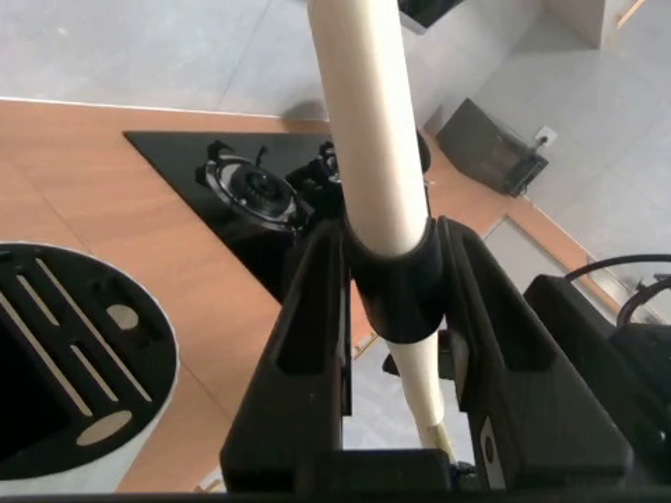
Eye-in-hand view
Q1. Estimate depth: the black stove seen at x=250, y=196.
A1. 752 mm

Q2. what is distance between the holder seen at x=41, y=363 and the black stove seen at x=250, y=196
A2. 541 mm

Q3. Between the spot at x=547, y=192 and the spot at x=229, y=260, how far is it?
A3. 1421 mm

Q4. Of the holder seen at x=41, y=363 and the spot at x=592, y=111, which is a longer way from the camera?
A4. the spot at x=592, y=111

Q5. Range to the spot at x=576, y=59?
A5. 1556 mm

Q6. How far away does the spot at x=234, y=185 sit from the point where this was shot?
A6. 746 mm

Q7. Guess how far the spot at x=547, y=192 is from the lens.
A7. 1703 mm

